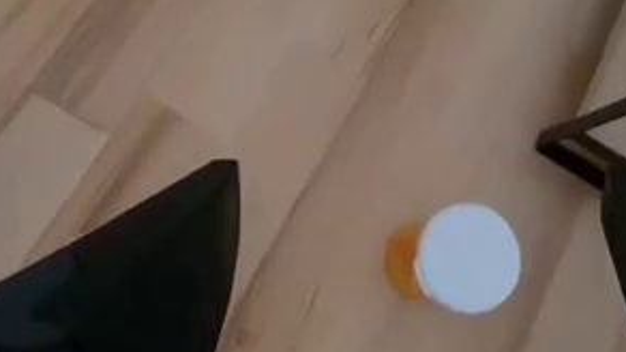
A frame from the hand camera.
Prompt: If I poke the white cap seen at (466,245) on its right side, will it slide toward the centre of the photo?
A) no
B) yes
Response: B

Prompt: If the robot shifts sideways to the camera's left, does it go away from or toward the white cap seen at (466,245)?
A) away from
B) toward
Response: A

